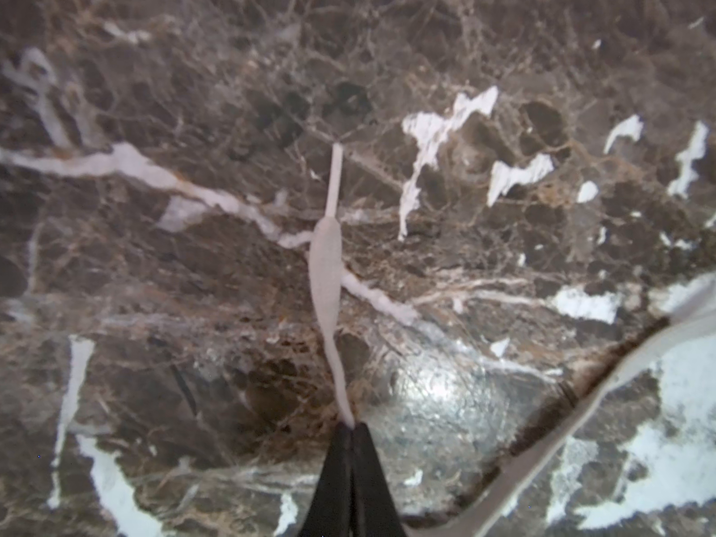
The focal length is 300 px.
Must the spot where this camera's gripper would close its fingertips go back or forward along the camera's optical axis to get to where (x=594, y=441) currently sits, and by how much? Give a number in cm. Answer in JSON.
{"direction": "forward", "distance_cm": 2.0}

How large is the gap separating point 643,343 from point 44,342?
0.19 m

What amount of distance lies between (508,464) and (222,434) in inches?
3.95

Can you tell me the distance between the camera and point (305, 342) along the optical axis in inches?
3.59

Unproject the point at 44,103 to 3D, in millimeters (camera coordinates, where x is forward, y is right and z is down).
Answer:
(70, -77, -38)

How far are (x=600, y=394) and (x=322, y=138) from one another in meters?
0.12

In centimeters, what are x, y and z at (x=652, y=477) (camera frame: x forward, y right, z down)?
(12.1, 11.4, 7.6)

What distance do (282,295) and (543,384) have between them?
9.3 cm

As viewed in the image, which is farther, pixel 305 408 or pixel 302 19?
pixel 305 408

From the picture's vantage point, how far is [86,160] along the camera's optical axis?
74mm

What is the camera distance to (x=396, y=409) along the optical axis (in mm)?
100

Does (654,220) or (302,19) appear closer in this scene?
(302,19)

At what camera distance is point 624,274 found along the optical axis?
0.10 m

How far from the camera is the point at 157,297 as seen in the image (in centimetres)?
8.3

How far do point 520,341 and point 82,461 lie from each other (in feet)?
0.47

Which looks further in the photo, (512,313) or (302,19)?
(512,313)

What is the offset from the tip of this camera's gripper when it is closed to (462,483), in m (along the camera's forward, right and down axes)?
(0.016, 0.042, 0.022)

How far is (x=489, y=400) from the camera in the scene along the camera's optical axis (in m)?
0.10

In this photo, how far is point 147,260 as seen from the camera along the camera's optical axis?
80 mm

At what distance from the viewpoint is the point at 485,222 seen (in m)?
0.09

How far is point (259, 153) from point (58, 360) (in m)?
0.08

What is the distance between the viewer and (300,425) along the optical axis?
97 mm

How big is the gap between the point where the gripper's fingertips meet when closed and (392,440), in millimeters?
18

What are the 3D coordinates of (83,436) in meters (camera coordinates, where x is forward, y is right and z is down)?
(0.088, -0.083, 0.047)

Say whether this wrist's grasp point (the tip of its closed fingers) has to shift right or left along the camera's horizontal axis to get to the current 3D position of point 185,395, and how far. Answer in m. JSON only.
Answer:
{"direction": "left", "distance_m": 0.048}
